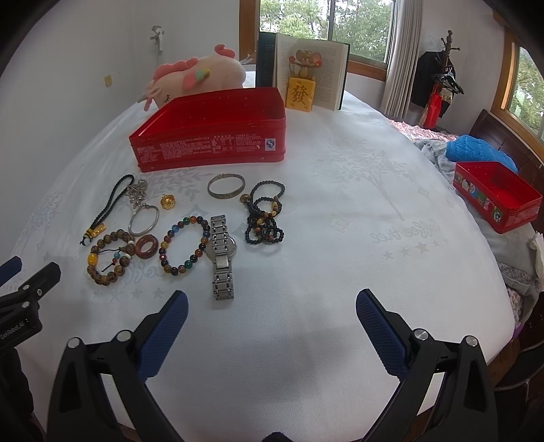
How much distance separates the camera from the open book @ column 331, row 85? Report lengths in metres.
About 0.441 m.

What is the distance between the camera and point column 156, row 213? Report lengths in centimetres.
About 23.5 cm.

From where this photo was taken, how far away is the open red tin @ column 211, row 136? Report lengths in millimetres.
About 261 mm.

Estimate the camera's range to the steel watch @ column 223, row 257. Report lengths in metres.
About 0.189 m.

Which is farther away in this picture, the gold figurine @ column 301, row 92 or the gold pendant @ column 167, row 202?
The gold figurine.

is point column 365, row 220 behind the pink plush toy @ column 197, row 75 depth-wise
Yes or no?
No.

